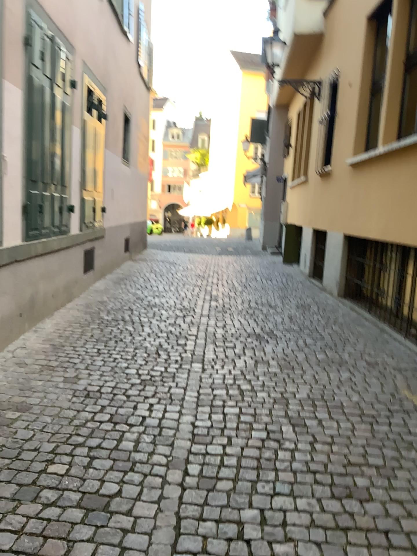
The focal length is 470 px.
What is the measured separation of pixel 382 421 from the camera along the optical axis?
304 cm

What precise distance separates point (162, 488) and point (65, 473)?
18.9 inches

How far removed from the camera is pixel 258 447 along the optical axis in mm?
2607

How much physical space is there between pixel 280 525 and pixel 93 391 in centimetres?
171

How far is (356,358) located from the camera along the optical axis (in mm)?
4379

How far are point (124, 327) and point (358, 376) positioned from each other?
7.47 ft

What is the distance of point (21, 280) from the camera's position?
4059 mm

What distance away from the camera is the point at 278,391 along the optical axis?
11.3ft

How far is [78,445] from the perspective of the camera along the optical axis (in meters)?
2.50

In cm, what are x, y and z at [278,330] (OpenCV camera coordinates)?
(74, 61, 491)

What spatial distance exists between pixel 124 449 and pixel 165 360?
1.48 m

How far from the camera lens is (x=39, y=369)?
351cm

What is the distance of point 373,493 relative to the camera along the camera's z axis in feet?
7.28

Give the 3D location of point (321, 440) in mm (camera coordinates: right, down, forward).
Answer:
(658, 978, 2693)

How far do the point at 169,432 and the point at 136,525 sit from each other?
0.84 m

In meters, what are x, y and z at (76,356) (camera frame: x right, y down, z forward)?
(-1.09, 0.70, 3.87)

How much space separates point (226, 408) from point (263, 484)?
88 cm

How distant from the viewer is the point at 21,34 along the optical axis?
3773 mm
